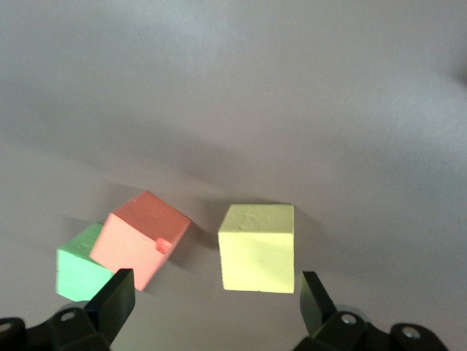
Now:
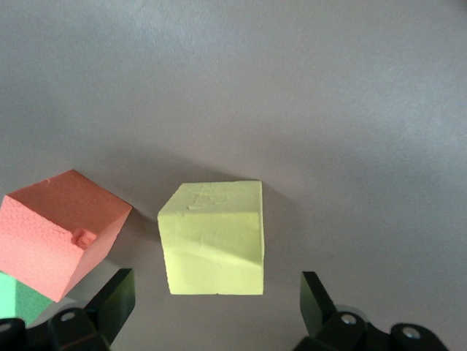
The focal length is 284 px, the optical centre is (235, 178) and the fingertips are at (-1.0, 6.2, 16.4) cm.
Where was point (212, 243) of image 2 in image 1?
[257, 254]
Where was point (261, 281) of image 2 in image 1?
[292, 283]
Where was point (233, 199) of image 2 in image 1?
[272, 221]
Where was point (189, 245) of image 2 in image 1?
[240, 254]
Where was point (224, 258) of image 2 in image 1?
[265, 265]
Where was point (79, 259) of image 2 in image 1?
[160, 261]
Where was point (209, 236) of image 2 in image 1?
[255, 249]
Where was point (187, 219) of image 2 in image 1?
[239, 236]
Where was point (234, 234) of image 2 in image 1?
[273, 248]
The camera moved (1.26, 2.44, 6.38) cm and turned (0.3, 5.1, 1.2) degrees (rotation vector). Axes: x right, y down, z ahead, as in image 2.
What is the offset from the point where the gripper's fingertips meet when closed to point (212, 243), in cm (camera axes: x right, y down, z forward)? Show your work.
Match in image 1: (257, 254)
Lens distortion: small
Corrected for the turn = (257, 254) rotated by (-0.3, -5.1, -1.2) degrees = (233, 255)
Shift in x = 233 - 212 = 21 px
Pixels from centre = 233 - 235 = -2 px
Depth = (focal length * move right - pixels from centre * move ahead) / shift = (284 * 1.26 - (-2) * 6.38) / 21 = (357.84 - (-12.76)) / 21 = 370.6 / 21 = 17.6 cm
Right of the camera = (x - centre x) * depth / focal length = (212 - 235) * 17.6 / 284 = -1.4 cm
Down from the camera = (y - centre y) * depth / focal length = (243 - 178) * 17.6 / 284 = 4.0 cm
Offset = (right, down, depth) - fingertips = (-1.4, 4.0, 17.6) - (-1.0, 6.2, 16.4) = (-0.4, -2.2, 1.2) cm
Between the fingers? no
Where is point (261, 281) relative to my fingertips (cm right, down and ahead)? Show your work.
Match in image 1: (292, 283)
Lens distortion: small
Corrected for the turn = (292, 283) rotated by (-0.3, -5.1, -1.2) degrees = (268, 282)
Shift in x = 268 - 261 = 7 px, too small to triangulate
Depth by eye ~ 17.9 cm
Right of the camera = (x - centre x) * depth / focal length = (261 - 235) * 17.9 / 284 = 1.6 cm
Down from the camera = (y - centre y) * depth / focal length = (281 - 178) * 17.9 / 284 = 6.5 cm
Offset = (right, down, depth) - fingertips = (1.6, 6.5, 17.9) - (-1.0, 6.2, 16.4) = (2.6, 0.3, 1.5) cm
Between the fingers? maybe
